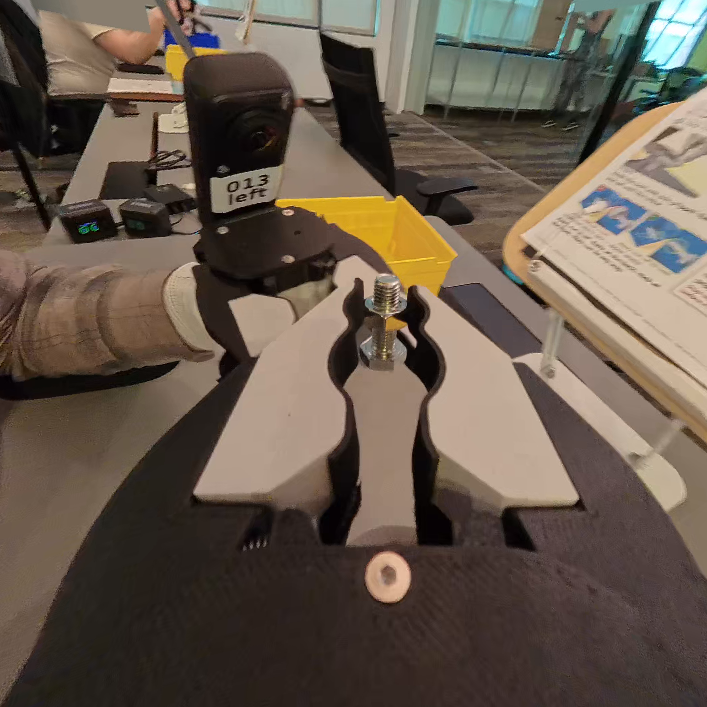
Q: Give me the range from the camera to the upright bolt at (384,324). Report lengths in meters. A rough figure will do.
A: 0.14
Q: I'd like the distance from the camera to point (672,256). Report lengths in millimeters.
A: 283
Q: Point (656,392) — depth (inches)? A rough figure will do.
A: 10
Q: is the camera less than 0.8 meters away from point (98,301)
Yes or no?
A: yes
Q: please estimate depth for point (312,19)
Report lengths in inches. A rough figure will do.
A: 160
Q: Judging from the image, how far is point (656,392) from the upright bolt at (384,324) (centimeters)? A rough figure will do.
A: 26
